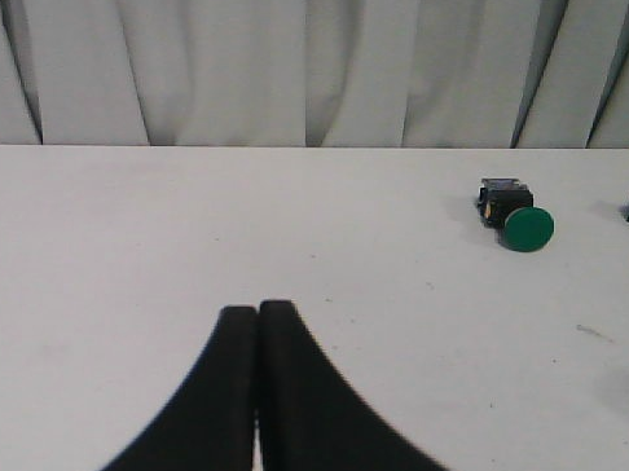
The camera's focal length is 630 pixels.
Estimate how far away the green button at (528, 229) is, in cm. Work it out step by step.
True span ~ 3.8 cm
Opposite edges: (504, 229), (553, 229)
Apparent span = 553 - 504 = 49 px
Distance = focal length * true span / apparent span = 630 * 3.8 / 49 = 48.9 cm
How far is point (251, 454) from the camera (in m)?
0.082
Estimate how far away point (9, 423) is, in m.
0.360
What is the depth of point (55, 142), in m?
0.682
